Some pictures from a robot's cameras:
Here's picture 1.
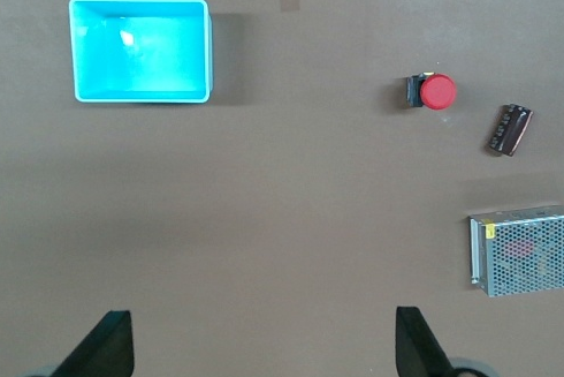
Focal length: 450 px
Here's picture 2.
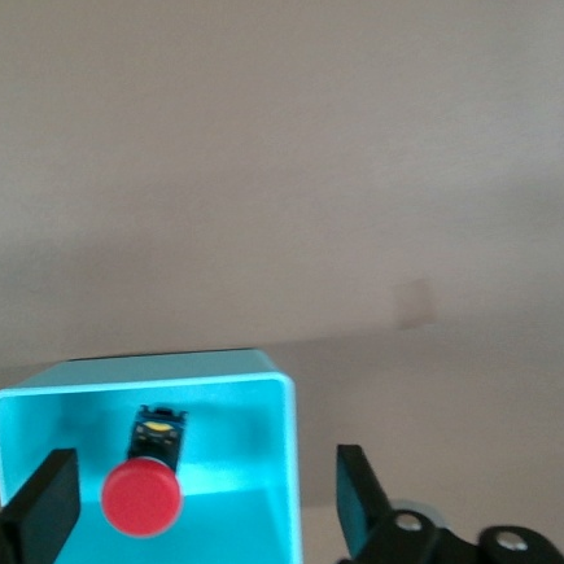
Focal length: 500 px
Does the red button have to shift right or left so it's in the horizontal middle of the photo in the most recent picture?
Right.
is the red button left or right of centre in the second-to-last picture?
Right.
